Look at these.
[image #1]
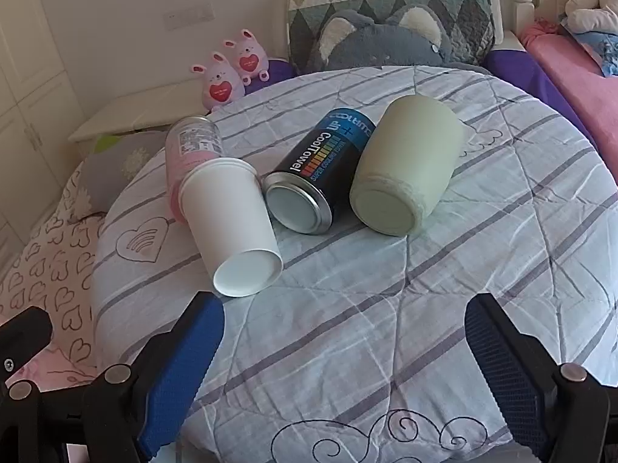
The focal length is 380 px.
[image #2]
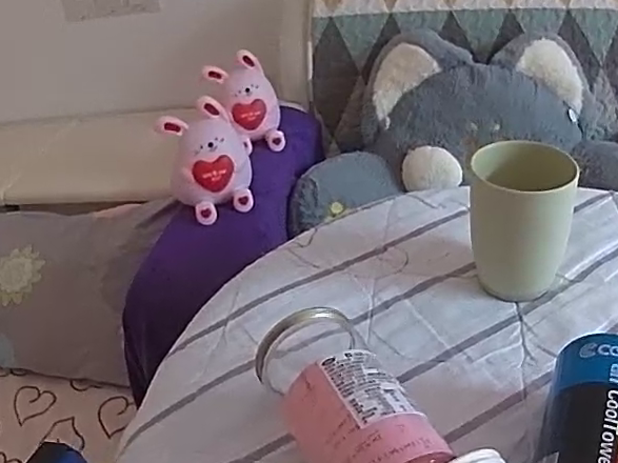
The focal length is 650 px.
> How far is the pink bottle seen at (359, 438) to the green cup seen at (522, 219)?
~20.5 cm
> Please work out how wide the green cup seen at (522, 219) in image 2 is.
~7.3 cm
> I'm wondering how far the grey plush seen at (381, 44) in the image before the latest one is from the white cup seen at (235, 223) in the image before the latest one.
~87.9 cm
